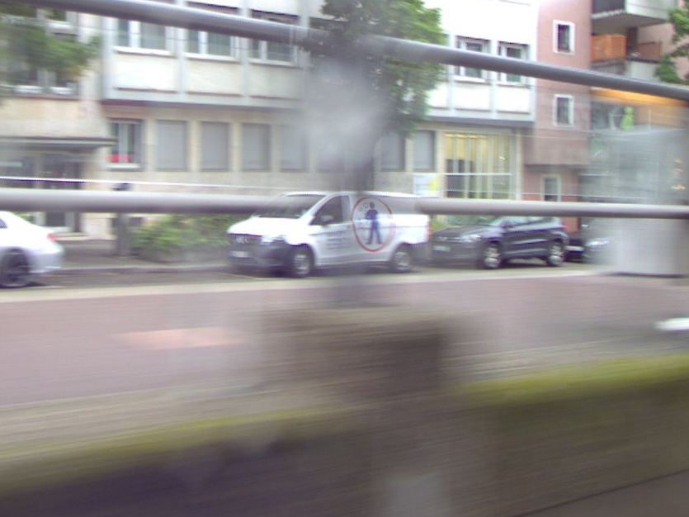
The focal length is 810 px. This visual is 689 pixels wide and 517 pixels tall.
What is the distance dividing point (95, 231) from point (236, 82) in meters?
6.13

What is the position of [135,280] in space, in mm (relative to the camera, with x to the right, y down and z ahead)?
(-1051, 112, 4007)

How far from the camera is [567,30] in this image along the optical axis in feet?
113

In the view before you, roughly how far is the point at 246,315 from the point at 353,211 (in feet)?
4.21

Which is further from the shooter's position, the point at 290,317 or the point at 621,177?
the point at 621,177

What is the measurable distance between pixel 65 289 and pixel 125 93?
18.9 meters

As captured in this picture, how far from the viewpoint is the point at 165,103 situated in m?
23.0

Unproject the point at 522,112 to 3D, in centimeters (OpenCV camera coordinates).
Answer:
(664, -542, 3300)

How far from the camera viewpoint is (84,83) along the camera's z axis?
21154mm

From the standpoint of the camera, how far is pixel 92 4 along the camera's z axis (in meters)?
1.66

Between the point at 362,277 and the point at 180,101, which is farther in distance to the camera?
the point at 180,101

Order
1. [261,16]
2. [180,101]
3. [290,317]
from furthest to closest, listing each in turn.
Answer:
1. [180,101]
2. [290,317]
3. [261,16]

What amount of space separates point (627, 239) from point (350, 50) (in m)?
1.73

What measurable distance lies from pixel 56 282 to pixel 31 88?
1819 cm

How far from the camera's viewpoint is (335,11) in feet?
6.95

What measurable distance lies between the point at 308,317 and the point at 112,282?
116 cm

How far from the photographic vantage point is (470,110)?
30949 millimetres

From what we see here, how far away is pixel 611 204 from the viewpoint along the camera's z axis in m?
3.12

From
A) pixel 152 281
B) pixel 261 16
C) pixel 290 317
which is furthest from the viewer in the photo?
pixel 152 281

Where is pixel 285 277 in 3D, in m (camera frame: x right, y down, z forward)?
(-0.35, 0.10, 4.70)

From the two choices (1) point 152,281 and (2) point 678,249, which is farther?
(1) point 152,281

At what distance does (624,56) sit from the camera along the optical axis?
113 ft

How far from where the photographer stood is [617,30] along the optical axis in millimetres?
37693
